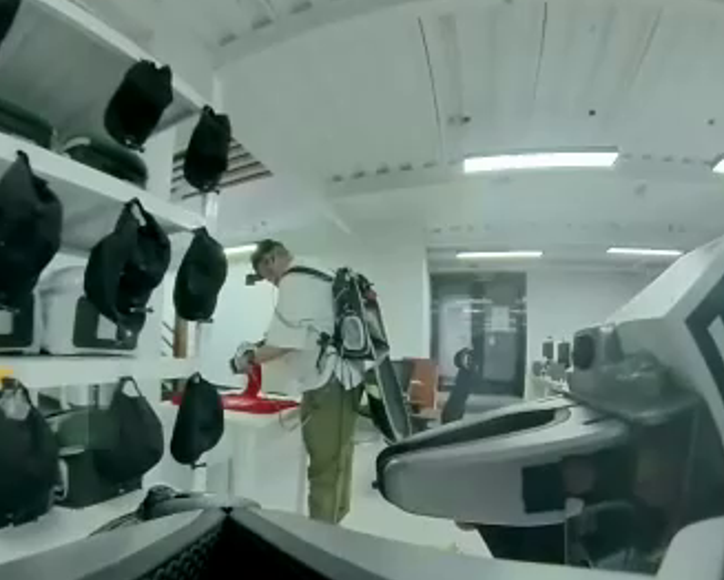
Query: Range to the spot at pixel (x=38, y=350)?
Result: The spot at pixel (x=38, y=350) sits 0.532 m from the camera.
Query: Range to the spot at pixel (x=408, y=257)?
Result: The spot at pixel (x=408, y=257) sits 4.868 m from the camera.
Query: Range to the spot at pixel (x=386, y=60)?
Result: The spot at pixel (x=386, y=60) sits 2.156 m from the camera.
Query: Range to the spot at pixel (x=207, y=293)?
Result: The spot at pixel (x=207, y=293) sits 0.821 m from the camera.
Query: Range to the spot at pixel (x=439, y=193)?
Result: The spot at pixel (x=439, y=193) sits 4.086 m from the camera.
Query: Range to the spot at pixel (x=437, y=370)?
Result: The spot at pixel (x=437, y=370) sits 4.186 m from the camera.
